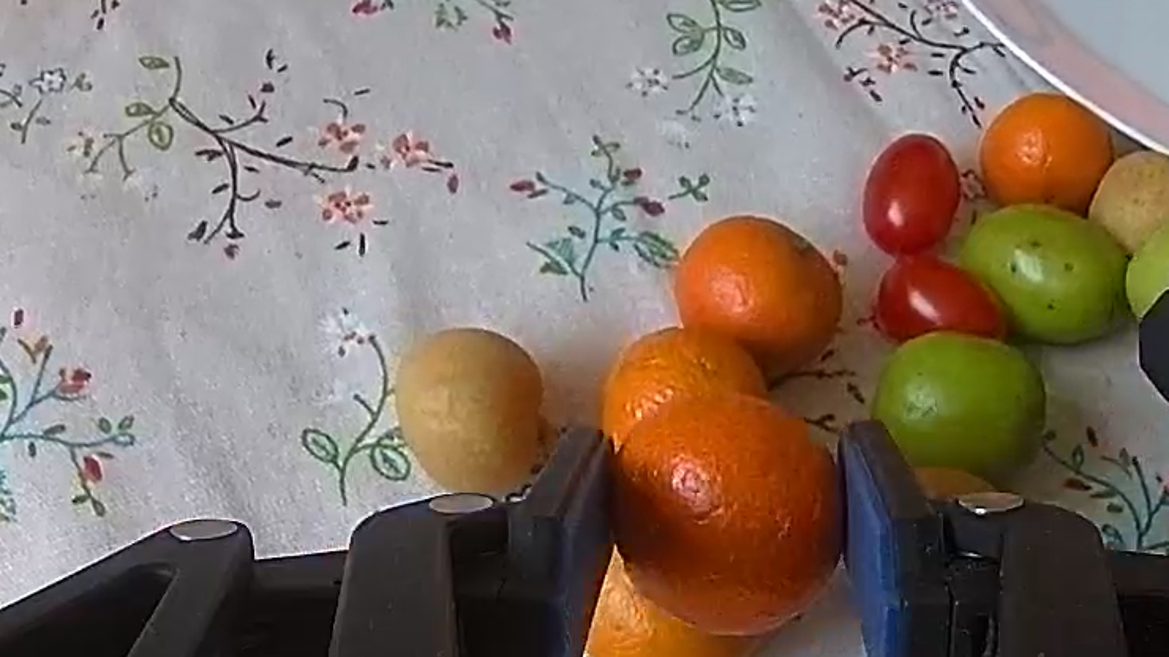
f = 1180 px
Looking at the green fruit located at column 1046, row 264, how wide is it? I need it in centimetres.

~3.3 cm

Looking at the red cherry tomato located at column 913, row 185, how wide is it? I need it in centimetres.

~2.1 cm

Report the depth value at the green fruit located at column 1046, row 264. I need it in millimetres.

~233 mm

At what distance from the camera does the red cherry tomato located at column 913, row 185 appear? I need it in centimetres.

~25.0 cm

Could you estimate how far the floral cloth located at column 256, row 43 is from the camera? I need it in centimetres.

~26.6 cm

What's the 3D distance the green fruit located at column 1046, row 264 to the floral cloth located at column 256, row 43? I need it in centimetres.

~18.8 cm

